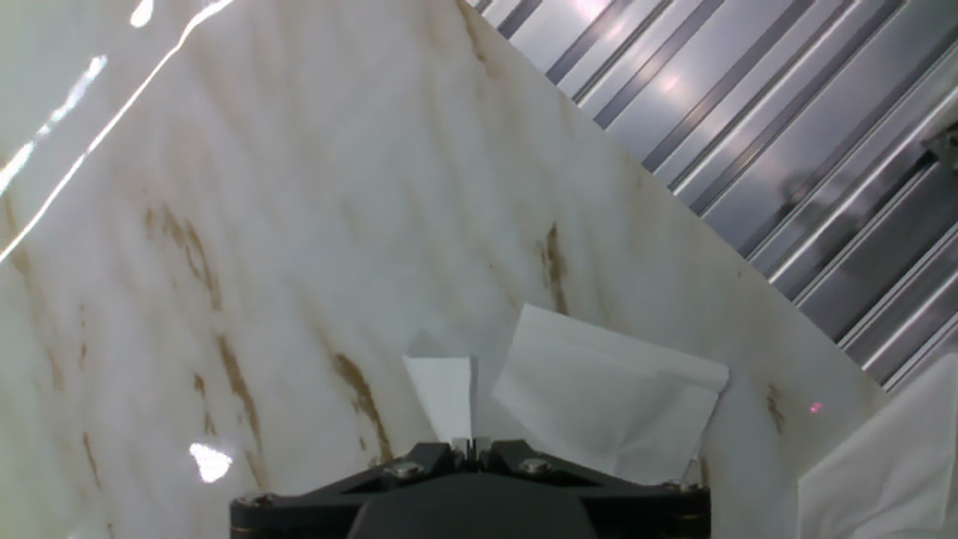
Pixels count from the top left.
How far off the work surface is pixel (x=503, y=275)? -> 0.0 cm
